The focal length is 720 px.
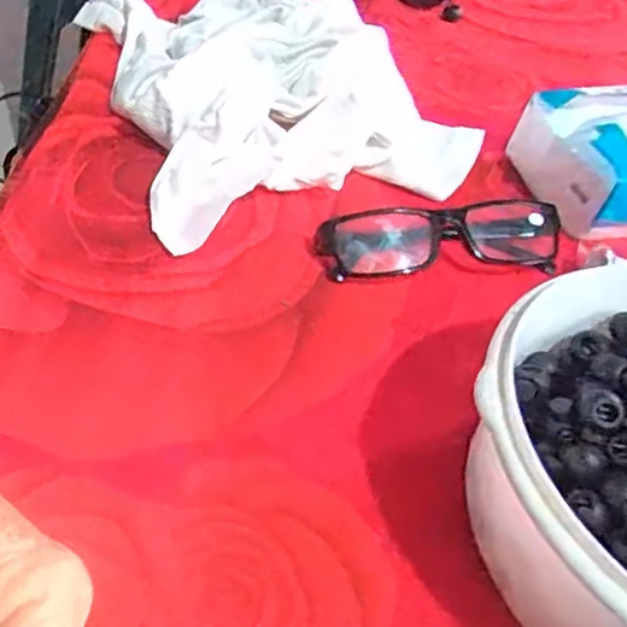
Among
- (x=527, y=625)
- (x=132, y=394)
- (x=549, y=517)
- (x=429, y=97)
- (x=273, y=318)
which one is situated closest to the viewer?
(x=549, y=517)

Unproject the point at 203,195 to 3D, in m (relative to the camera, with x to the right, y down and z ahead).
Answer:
(-0.060, -0.064, 0.384)

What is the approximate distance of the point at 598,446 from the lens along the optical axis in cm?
28.7

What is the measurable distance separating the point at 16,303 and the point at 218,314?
9.7 cm

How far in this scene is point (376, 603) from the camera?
0.28 meters

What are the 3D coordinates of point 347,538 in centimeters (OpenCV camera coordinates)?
(1.2, 8.6, 29.0)

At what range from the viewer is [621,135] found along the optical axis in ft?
1.39

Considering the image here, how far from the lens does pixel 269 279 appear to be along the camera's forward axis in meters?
0.38

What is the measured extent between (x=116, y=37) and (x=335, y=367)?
0.32 m

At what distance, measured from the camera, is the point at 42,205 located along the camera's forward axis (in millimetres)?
374

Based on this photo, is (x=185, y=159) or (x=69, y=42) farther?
(x=69, y=42)

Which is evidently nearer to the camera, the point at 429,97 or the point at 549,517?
the point at 549,517

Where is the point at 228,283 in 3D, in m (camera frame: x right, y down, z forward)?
(-0.044, -0.015, 0.369)

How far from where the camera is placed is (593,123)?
16.95 inches

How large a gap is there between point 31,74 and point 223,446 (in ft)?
3.12

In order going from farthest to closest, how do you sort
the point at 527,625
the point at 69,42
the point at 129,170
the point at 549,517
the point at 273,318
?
the point at 69,42 → the point at 129,170 → the point at 273,318 → the point at 527,625 → the point at 549,517

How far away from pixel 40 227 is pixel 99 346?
8.4 centimetres

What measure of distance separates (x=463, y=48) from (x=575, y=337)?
0.36 metres

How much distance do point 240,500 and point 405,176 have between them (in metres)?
0.24

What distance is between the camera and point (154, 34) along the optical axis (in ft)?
1.59

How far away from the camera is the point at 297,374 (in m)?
0.34

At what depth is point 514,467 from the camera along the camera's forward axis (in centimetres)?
24.1

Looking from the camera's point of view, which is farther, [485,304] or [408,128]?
[408,128]
